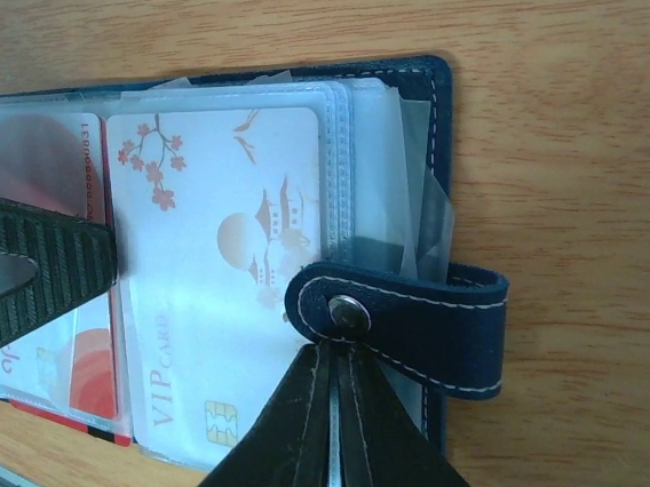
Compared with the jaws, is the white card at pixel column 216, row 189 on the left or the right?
left
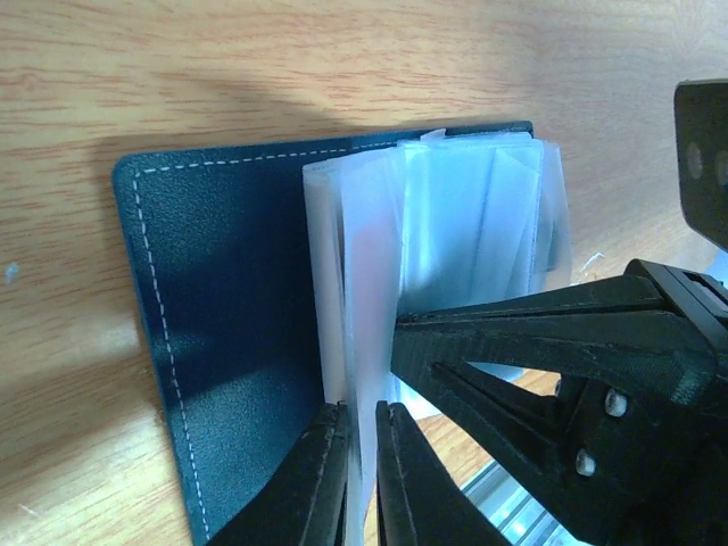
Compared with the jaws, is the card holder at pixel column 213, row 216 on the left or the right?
left
